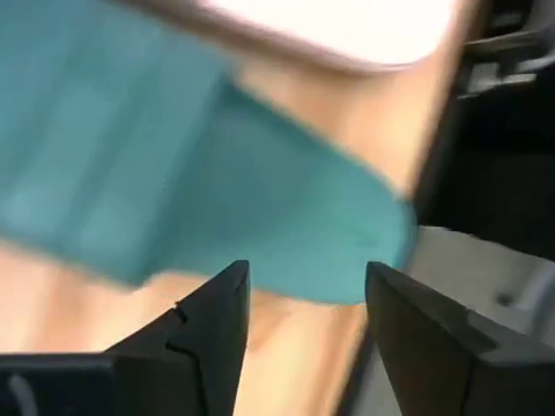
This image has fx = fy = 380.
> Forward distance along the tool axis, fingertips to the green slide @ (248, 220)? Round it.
About 0.09 m
